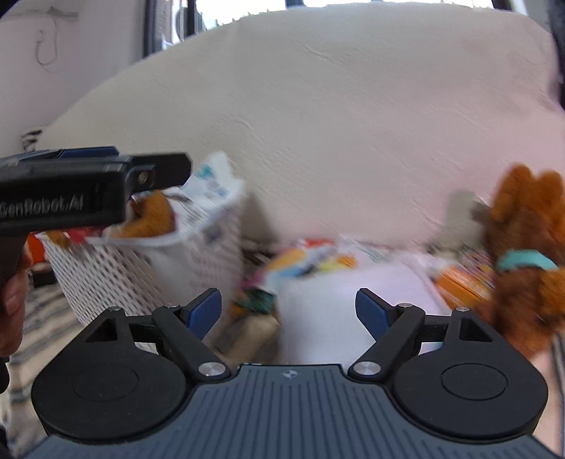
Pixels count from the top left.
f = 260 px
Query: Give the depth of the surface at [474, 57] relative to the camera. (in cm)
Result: 27.6 cm
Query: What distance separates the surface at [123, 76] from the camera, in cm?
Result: 57.2 cm
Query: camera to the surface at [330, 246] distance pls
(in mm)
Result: 444 mm
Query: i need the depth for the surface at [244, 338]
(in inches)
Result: 13.2 in
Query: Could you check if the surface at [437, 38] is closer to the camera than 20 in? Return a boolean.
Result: true
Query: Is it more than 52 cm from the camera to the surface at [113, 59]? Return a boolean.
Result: true
